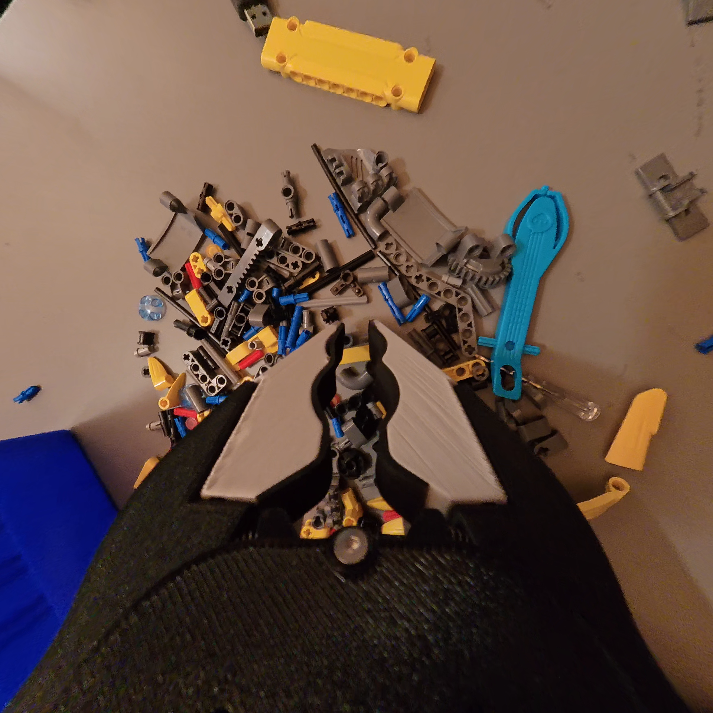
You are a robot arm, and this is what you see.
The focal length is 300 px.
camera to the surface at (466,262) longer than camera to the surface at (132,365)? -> no
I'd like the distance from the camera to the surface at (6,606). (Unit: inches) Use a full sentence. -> Measured from the camera, the surface at (6,606) is 5.2 inches away.
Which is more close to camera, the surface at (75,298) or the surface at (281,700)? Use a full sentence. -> Of the surface at (281,700) and the surface at (75,298), the one nearer the lens is the surface at (281,700).
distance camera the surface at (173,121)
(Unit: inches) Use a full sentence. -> The z-distance from the camera to the surface at (173,121) is 6.9 inches.
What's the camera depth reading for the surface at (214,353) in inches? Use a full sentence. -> Seen from the camera, the surface at (214,353) lies at a depth of 6.8 inches.
